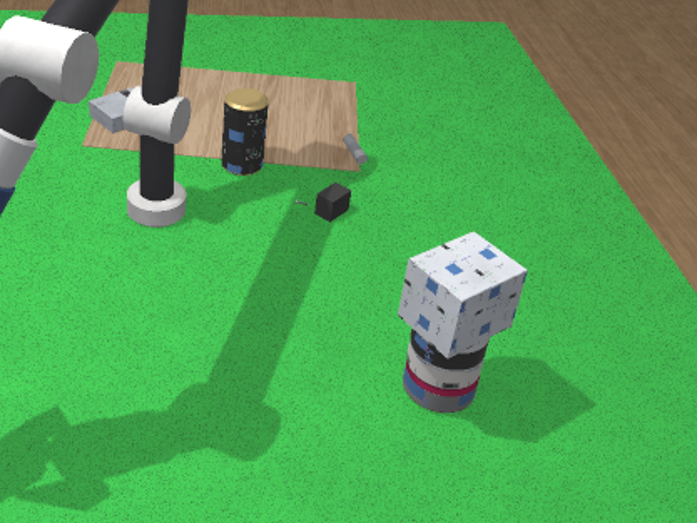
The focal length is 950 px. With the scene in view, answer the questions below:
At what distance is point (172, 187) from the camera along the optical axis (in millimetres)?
1334

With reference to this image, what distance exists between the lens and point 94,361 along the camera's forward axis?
3.665ft

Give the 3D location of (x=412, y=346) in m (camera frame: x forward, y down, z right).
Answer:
(1.102, 0.095, 0.070)

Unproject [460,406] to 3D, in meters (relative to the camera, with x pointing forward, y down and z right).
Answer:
(1.128, 0.164, 0.126)

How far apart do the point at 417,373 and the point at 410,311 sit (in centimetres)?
8.4

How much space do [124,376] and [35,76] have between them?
1.412 feet

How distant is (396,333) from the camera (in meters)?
1.228

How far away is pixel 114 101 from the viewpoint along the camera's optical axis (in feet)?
5.047

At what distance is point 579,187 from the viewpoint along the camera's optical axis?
1.553 meters

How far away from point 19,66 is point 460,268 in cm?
50.4

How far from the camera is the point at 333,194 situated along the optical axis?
54.75 inches

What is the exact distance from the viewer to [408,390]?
3.729 ft

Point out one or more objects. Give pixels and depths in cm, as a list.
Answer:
- block (333, 201): 137.7 cm
- can (244, 131): 140.9 cm
- box (460, 293): 100.7 cm

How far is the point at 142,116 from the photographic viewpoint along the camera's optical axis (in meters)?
1.237
